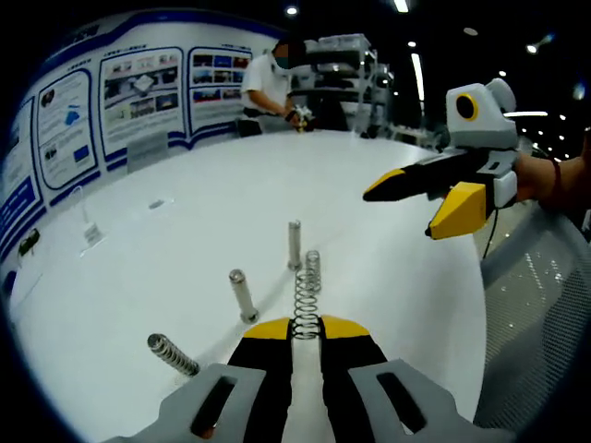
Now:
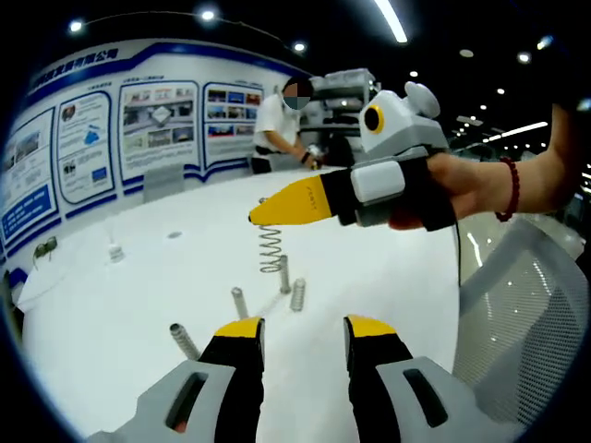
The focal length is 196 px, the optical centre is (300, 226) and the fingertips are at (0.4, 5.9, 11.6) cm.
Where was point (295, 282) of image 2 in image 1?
[307, 256]
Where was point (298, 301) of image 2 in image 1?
[312, 278]
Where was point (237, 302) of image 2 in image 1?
[238, 289]
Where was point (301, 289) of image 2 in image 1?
[314, 263]
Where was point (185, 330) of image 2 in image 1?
[170, 342]
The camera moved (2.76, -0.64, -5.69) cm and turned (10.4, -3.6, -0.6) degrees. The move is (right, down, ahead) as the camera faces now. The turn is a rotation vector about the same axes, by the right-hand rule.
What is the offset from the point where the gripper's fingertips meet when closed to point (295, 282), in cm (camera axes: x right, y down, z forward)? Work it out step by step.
In image 1: (307, 256)
Lens distortion: small
With the camera's turn undone = (307, 256) rotated by (-10.4, 3.6, 0.6) degrees = (319, 294)
Shift in x = 319 - 295 = 24 px
Pixels from centre = 319 - 300 = 19 px
Depth = (focal length · move right - pixels from centre · move ahead) / shift = (196 · 2.76 - 19 · (-5.69)) / 24 = (540.96 - (-108.11)) / 24 = 649.07 / 24 = 27.0 cm
Right of the camera ≈ -0.6 cm
Down from the camera ≈ 8.0 cm
From the fingertips = (right, down, depth) - fingertips = (-0.6, 8.0, 27.0) - (0.4, 5.9, 11.6) = (-1.0, 2.1, 15.4) cm
Between the fingers? no
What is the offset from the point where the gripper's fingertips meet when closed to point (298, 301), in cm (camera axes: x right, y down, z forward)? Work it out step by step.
In image 1: (312, 278)
Lens distortion: small
With the camera's turn undone = (312, 278) rotated by (-10.4, 3.6, 0.6) degrees = (325, 319)
Shift in x = 325 - 298 = 27 px
Pixels from centre = 325 - 300 = 25 px
Depth = (focal length · move right - pixels from centre · move ahead) / shift = (196 · 2.76 - 25 · (-5.69)) / 27 = (540.96 - (-142.25)) / 27 = 683.21 / 27 = 25.3 cm
Right of the camera ≈ -0.2 cm
Down from the camera ≈ 10.3 cm
From the fingertips = (right, down, depth) - fingertips = (-0.2, 10.3, 25.3) - (0.4, 5.9, 11.6) = (-0.6, 4.4, 13.7) cm
Between the fingers? no
